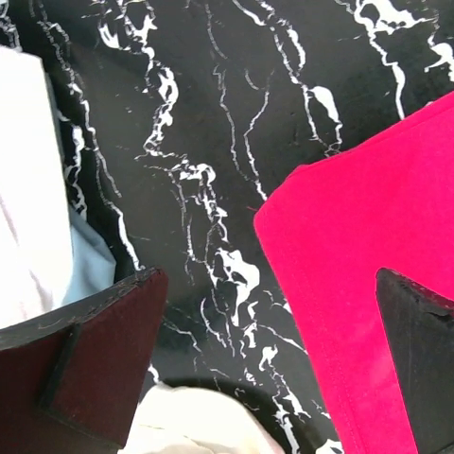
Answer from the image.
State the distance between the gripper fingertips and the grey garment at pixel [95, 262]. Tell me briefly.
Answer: I'd put it at 21.2 centimetres.
